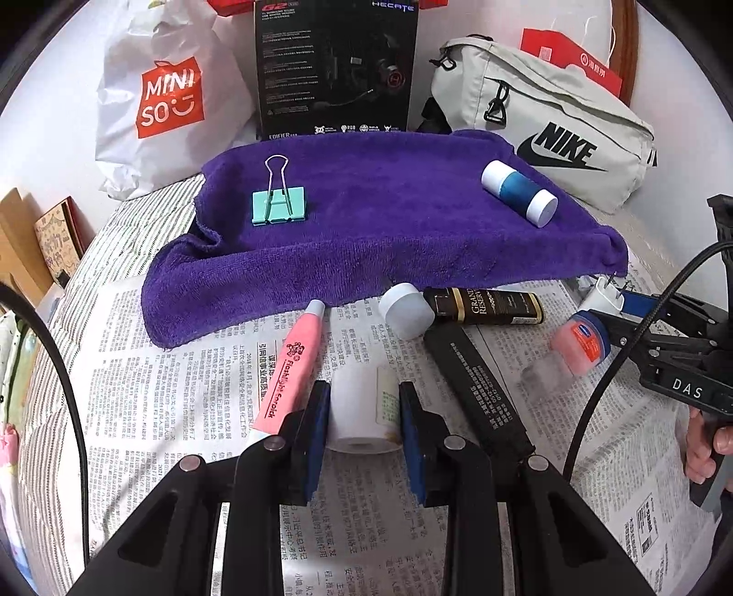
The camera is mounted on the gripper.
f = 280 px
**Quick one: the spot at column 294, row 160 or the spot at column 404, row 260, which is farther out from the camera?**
the spot at column 294, row 160

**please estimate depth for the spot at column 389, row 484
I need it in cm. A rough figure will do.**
10 cm

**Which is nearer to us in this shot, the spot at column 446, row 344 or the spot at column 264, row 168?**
the spot at column 446, row 344

